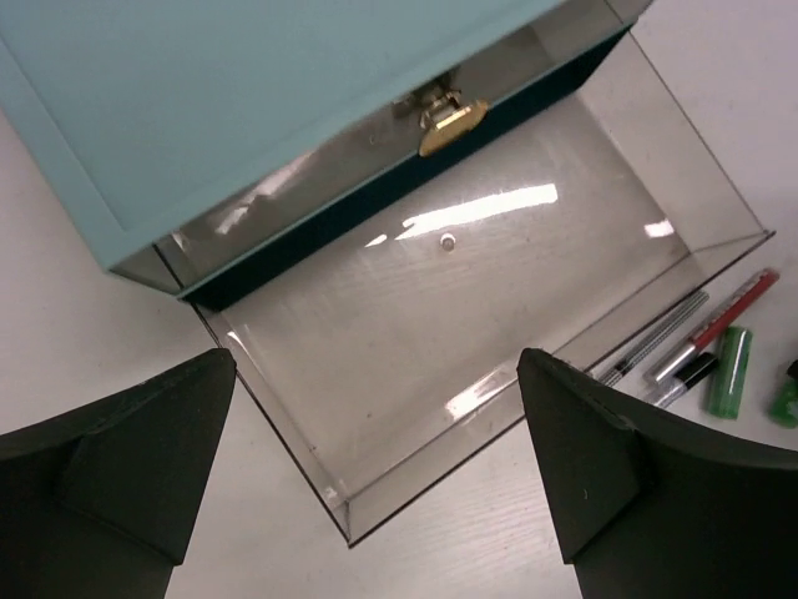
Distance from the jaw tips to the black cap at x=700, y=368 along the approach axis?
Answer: ~10.6 centimeters
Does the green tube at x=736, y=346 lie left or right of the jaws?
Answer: Right
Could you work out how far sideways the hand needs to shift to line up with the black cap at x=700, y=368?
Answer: 22.6 centimeters right
